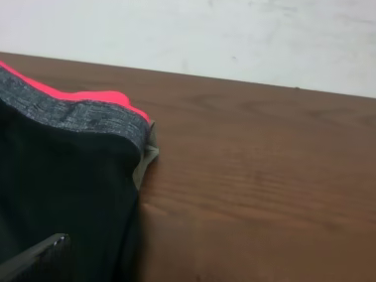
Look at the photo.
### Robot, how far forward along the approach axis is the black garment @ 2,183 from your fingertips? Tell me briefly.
Looks like 93 mm.

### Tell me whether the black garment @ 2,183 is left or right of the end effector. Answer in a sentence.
For the black garment @ 2,183, it's left.

